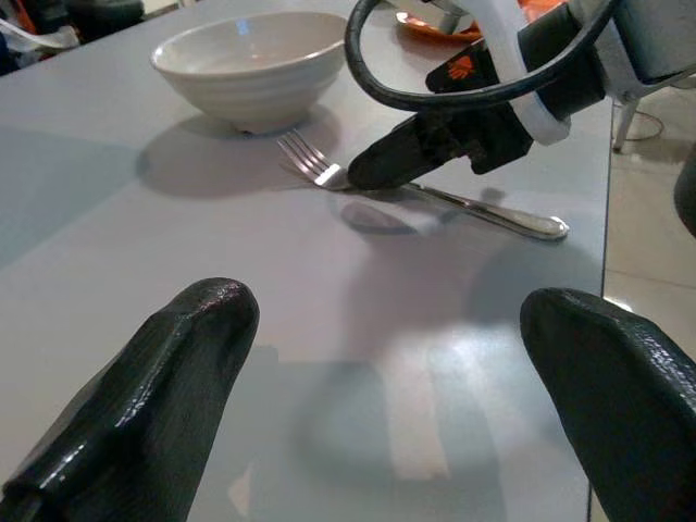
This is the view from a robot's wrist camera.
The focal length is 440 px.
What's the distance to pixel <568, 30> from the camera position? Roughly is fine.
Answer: around 0.18 metres
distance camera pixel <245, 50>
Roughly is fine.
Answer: around 0.40 metres
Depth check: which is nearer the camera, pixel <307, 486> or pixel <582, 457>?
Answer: pixel <582, 457>
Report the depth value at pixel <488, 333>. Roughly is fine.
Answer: around 0.20 metres
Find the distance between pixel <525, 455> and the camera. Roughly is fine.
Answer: around 0.16 metres
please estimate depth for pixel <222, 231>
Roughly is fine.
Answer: around 0.27 metres
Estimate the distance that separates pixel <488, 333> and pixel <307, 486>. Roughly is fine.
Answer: around 0.10 metres
